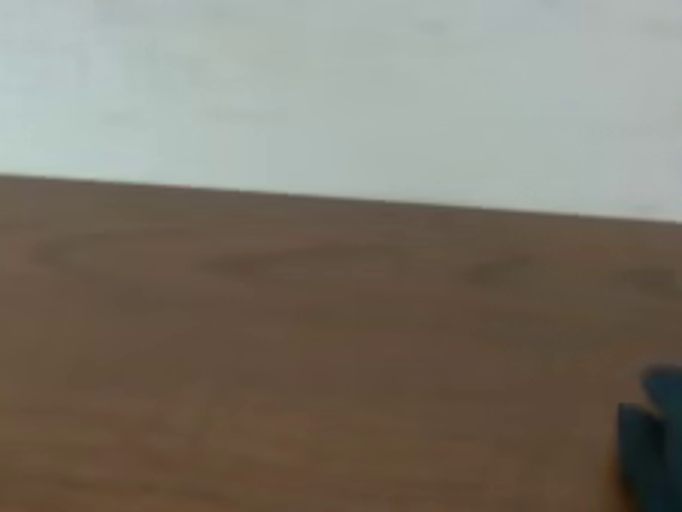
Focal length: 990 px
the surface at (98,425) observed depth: 40.1 centimetres
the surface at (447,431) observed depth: 40.7 centimetres
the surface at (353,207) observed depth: 61.2 centimetres
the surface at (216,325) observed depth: 47.7 centimetres
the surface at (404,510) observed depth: 36.2 centimetres
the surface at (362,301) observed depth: 50.4 centimetres
